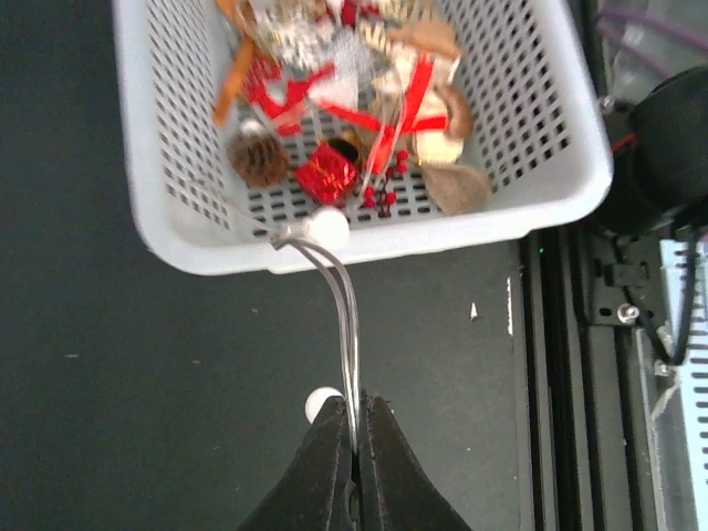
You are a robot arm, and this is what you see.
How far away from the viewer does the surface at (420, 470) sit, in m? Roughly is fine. 0.06 meters
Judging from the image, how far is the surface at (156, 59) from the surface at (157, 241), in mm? 119 millimeters
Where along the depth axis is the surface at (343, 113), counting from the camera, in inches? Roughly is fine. 13 inches
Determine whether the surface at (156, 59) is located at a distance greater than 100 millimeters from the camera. yep
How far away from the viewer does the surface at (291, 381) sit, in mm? 306 millimeters
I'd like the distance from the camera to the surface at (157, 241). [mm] 213 millimeters
